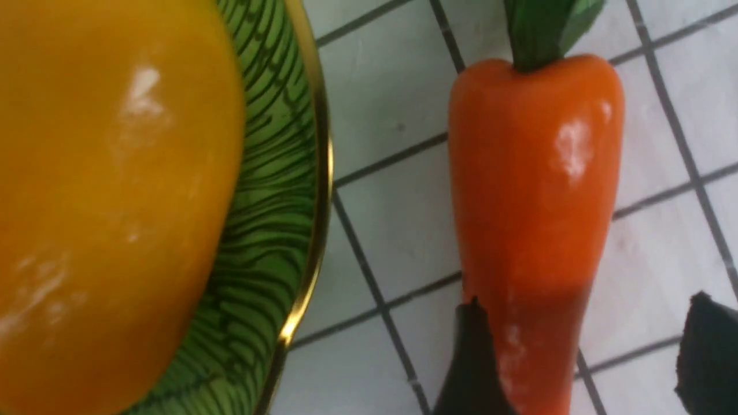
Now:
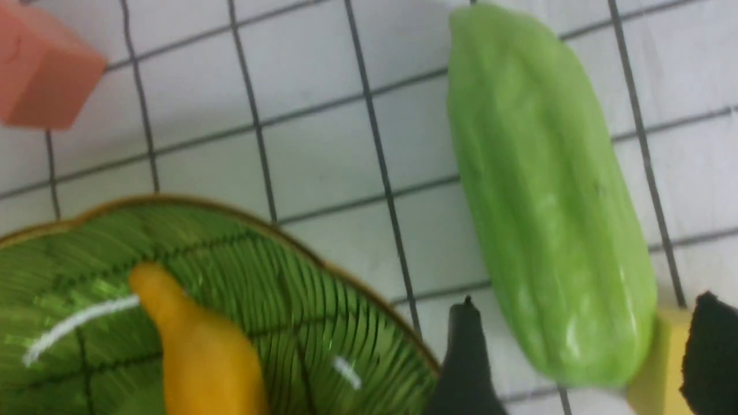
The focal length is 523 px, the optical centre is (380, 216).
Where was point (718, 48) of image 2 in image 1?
out of view
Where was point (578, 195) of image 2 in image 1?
out of view
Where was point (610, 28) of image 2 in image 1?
out of view
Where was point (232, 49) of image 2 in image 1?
out of view
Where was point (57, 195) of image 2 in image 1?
out of view
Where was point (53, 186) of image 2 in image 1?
out of view
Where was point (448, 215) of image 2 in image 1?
out of view
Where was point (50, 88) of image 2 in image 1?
out of view
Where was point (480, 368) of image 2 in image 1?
on the gripper
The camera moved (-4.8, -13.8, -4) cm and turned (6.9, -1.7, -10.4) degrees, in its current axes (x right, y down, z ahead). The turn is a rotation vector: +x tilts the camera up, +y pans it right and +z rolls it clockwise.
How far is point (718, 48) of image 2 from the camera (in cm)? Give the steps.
In image 1: out of view, so can't triangulate
Depth by eye: about 19.1 cm
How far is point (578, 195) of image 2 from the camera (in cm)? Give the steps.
In image 1: out of view, so can't triangulate
Depth by eye: about 15.9 cm
